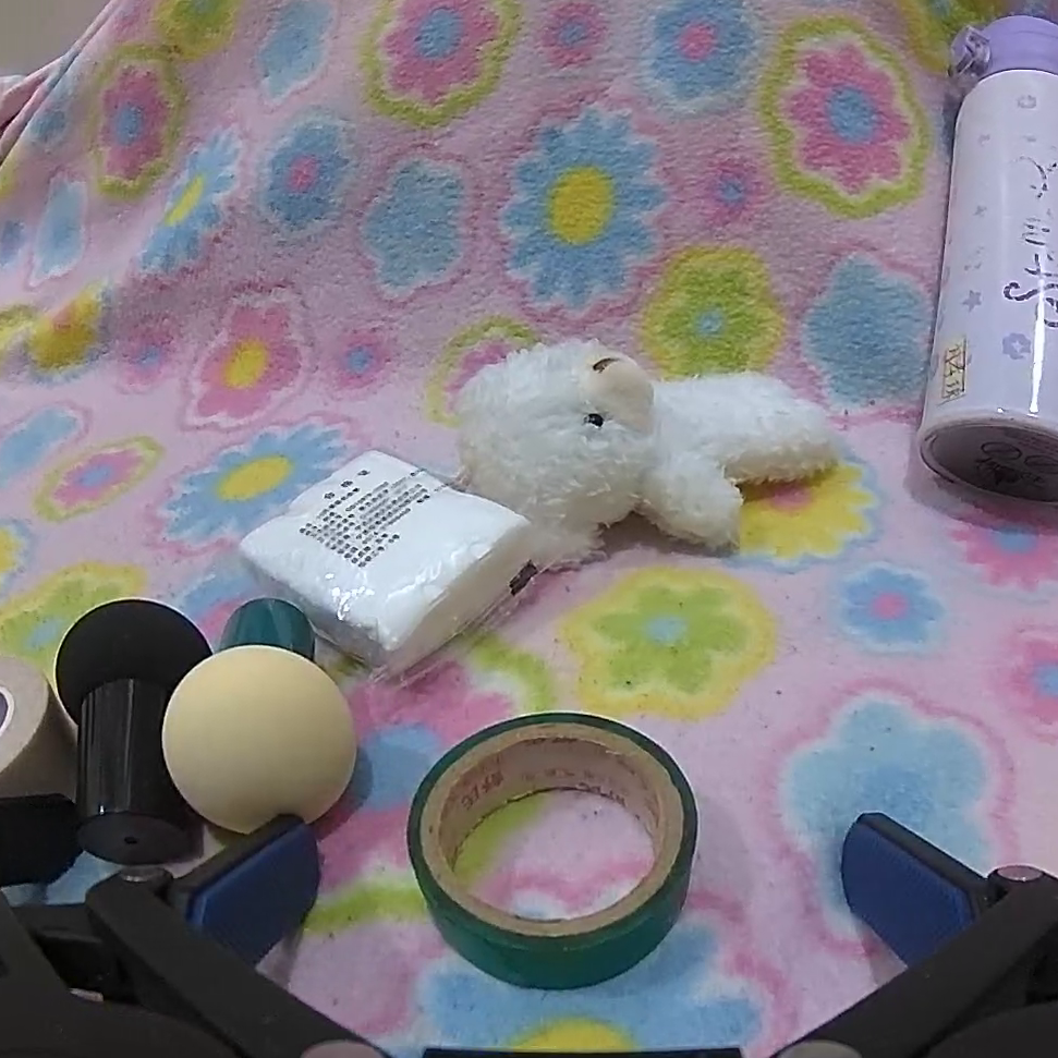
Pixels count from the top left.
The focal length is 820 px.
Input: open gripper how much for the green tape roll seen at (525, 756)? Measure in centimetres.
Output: 4.6
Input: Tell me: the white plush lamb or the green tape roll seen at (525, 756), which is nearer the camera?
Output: green tape roll
